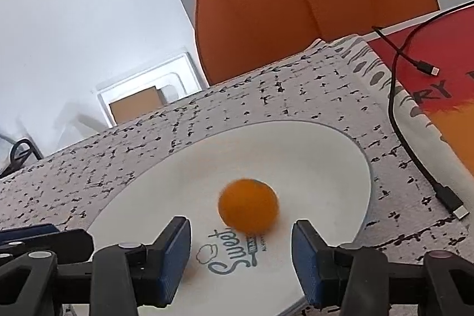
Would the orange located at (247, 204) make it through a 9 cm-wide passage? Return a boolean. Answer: True
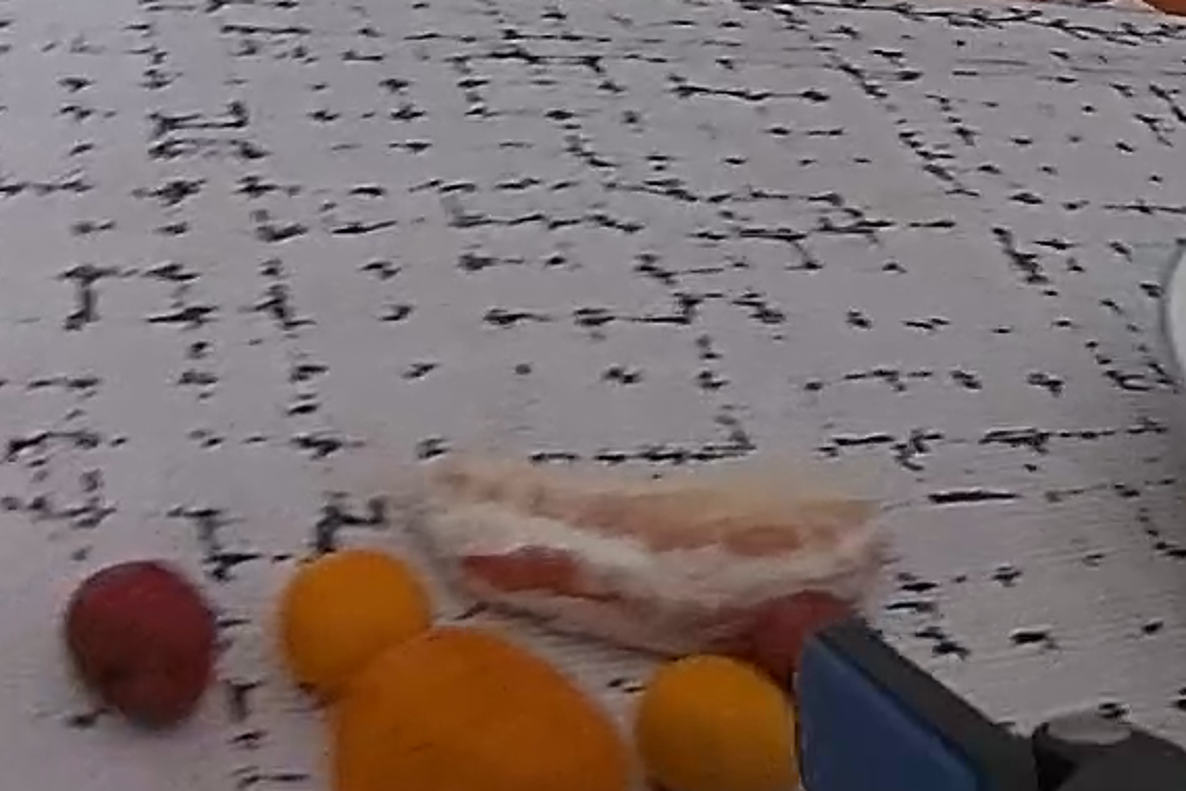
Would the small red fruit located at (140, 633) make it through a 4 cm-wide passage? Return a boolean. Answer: True
